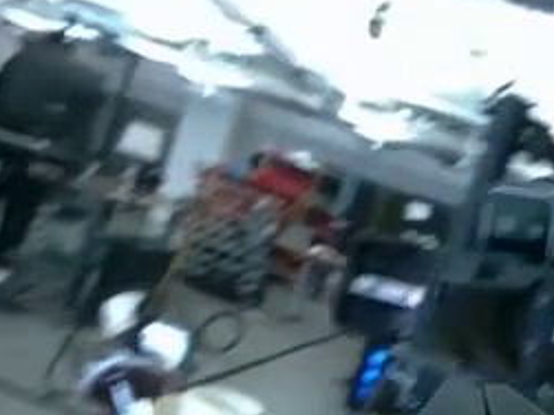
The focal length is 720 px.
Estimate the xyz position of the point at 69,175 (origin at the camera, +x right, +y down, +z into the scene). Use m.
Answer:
(-1.147, -0.165, 4.436)

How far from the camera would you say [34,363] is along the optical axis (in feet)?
11.827

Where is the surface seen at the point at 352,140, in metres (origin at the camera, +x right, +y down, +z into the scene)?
(0.537, -0.464, 5.057)

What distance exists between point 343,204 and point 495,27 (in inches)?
61.12

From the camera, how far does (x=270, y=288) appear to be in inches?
201.04

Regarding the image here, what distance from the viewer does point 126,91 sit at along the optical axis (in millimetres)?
5238

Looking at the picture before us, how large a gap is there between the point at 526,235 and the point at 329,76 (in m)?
4.789

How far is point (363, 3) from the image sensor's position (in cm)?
488.1

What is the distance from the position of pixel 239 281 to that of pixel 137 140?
1174 millimetres

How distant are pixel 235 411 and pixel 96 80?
3950 mm

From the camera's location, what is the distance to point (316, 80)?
16.756ft

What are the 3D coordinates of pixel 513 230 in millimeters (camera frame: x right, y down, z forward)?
(133, 12, 389)

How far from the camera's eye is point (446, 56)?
4.919m

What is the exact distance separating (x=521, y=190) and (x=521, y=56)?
4.598m

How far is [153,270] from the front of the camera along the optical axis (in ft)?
13.506

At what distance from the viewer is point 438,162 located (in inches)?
194.47

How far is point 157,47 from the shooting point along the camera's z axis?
5233 mm

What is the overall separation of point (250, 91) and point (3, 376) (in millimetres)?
2597
